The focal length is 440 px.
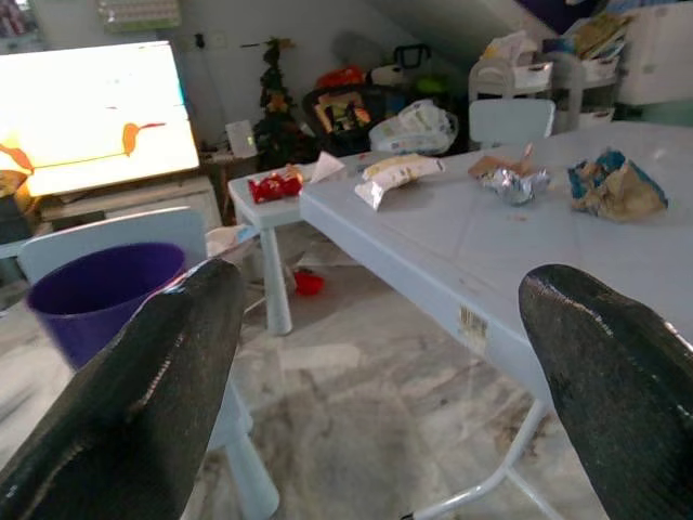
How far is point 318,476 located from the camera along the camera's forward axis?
3.482 feet

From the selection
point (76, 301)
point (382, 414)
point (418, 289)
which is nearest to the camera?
point (418, 289)

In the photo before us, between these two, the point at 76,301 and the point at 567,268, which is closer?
the point at 567,268

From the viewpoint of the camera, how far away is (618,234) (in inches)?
17.03

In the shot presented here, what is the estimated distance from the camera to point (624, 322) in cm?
7.1

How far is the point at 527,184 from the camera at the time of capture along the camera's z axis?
1.730 ft

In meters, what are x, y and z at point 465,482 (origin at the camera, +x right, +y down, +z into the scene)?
(0.274, 0.530, 1.009)

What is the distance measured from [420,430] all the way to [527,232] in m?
0.85

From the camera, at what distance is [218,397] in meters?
0.09

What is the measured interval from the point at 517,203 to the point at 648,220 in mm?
134

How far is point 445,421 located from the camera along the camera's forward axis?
1170 mm

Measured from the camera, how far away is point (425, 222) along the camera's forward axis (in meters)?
0.51

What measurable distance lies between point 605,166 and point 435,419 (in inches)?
35.18

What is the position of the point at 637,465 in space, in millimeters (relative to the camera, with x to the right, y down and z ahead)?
(44, 32, 66)

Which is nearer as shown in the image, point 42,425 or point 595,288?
point 42,425

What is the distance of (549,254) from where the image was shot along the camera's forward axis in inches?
15.40

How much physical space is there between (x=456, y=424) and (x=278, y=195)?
89.9 cm

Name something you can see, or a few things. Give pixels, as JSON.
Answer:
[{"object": "bright screen", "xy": [93, 114]}, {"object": "bin", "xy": [102, 295]}]
